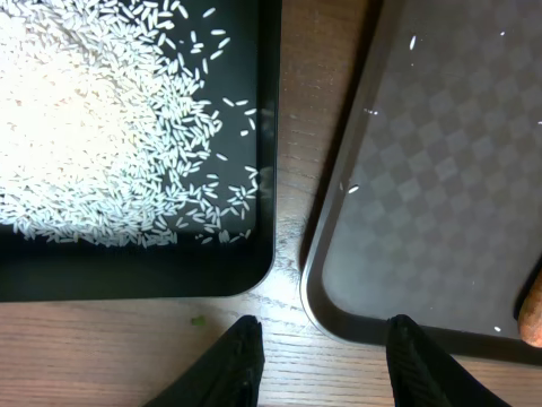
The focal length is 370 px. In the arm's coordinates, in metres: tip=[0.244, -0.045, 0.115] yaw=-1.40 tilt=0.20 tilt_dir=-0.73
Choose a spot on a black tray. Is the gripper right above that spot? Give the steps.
Black tray: pixel (10, 270)
Going straight down, the gripper lands at: (284, 190)
Error right in the image ≈ -0.146 m
Error up in the image ≈ -0.033 m
Image right, in the arm's axes = (cos(yaw), sin(yaw)) = (cos(-1.40), sin(-1.40)) = (0.170, -0.985)
Image up, in the arm's axes = (-sin(yaw), cos(yaw)) = (0.985, 0.170)
Move = error right · image right + error up · image up = -0.146 · (0.170, -0.985) + (-0.033) · (0.985, 0.170) = (-0.057, 0.138) m
Target = tip + move = (0.244, -0.045) + (-0.057, 0.138) = (0.187, 0.093) m
Distance to move = √((-0.057)² + 0.138²) = 0.149 m
Lined up (within 0.02 m)? 0.149 ≥ 0.02, so no
